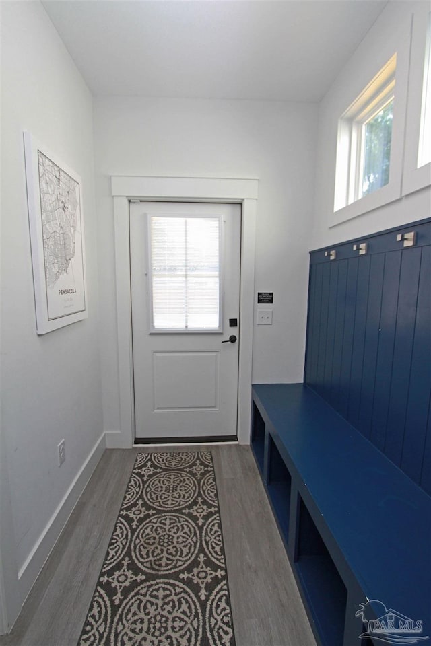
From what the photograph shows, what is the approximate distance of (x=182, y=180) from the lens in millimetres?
2225

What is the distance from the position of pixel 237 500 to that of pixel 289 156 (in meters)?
2.49

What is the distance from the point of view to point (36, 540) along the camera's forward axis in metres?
1.41

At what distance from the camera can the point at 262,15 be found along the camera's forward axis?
4.93 ft

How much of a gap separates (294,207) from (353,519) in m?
2.07

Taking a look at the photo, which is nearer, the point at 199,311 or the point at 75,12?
the point at 75,12

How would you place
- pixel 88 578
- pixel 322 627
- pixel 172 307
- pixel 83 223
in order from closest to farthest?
pixel 322 627 → pixel 88 578 → pixel 83 223 → pixel 172 307

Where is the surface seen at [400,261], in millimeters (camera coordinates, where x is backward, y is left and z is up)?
(-1360, -846, 282)

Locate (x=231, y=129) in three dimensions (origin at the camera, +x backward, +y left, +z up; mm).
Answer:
(-2229, -119, 1452)

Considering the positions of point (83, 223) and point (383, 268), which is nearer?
point (383, 268)

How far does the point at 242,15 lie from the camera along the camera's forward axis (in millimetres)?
1497

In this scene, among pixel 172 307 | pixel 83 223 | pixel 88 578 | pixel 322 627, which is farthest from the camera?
pixel 172 307

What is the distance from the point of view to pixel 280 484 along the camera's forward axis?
1933mm

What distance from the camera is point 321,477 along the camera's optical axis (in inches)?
51.6

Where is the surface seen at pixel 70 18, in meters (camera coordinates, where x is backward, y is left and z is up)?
(-1.54, 0.75, 1.58)

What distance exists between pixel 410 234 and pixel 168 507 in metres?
1.97

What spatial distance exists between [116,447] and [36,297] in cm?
158

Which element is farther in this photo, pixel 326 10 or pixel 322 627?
pixel 326 10

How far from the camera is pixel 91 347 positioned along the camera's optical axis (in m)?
2.16

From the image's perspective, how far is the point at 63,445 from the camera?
1.71 m

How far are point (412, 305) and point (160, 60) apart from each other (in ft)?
6.58

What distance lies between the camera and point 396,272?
4.54ft

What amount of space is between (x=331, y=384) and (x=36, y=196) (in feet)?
6.57
